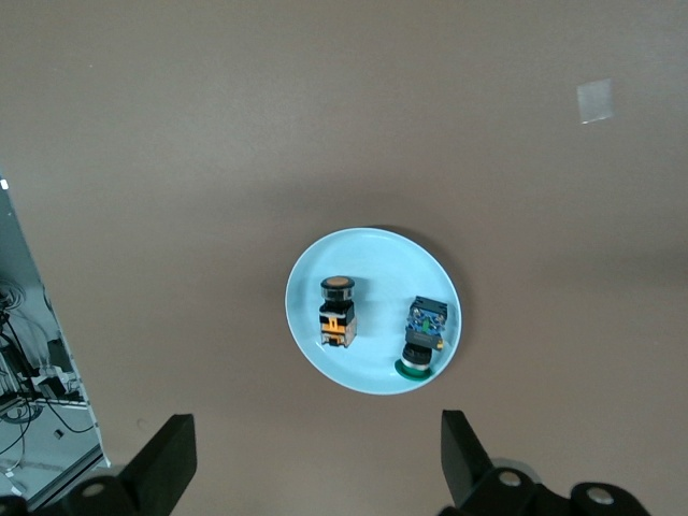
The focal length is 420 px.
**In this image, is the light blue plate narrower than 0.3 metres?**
yes

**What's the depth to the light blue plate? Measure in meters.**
0.420 metres

